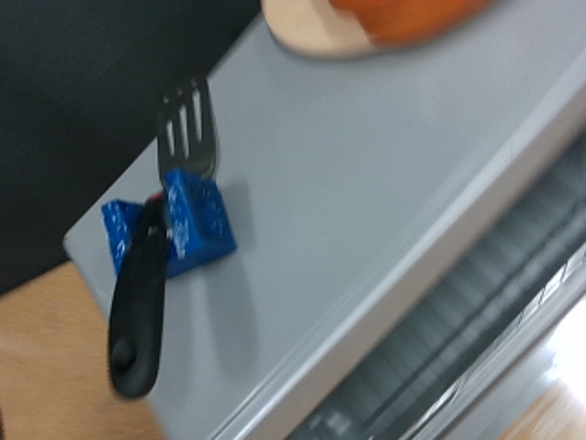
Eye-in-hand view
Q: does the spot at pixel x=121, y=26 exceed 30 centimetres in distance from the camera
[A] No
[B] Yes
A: B
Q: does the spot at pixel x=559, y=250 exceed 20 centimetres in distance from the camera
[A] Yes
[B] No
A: A
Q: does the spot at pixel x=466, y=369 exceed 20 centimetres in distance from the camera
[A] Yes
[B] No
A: A
